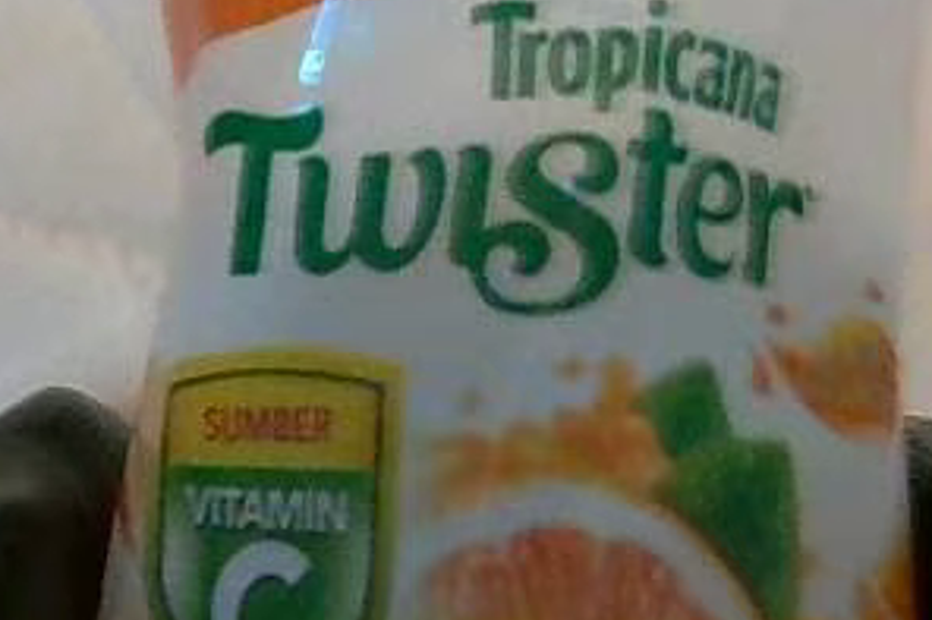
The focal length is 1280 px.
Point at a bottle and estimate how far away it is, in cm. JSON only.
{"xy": [536, 417], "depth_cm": 6.9}
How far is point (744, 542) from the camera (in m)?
0.070
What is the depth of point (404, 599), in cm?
6.7
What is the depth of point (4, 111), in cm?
11.6
